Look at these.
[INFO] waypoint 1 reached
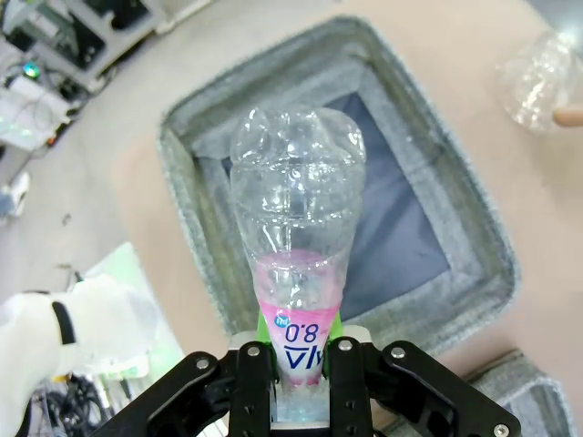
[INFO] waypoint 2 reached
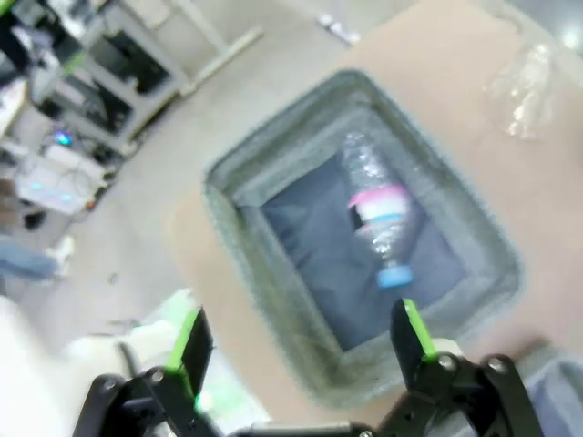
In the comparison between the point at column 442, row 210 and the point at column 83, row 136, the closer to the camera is the point at column 442, row 210.
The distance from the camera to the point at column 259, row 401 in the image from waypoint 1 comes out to 8 cm.
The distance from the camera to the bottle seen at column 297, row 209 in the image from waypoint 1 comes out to 10 cm.
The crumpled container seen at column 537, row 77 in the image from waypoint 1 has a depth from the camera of 29 cm.
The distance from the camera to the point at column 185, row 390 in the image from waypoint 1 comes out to 9 cm.
